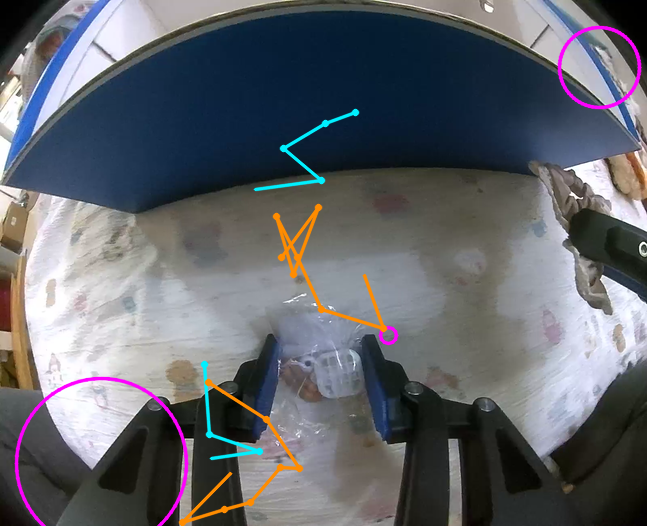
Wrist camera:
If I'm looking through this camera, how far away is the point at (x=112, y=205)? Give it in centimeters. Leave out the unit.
11.2
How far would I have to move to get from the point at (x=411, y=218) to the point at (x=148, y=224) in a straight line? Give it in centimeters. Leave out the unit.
16.3
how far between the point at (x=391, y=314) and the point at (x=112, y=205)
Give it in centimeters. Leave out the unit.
17.8
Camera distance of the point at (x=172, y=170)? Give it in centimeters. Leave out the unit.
9.9
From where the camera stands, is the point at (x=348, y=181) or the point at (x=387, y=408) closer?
point at (x=387, y=408)
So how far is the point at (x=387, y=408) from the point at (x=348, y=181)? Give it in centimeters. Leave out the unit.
11.6
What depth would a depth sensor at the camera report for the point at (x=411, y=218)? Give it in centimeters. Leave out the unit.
13.0
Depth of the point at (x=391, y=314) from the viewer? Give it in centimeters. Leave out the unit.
11.9
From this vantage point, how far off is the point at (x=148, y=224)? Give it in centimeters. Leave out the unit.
13.2
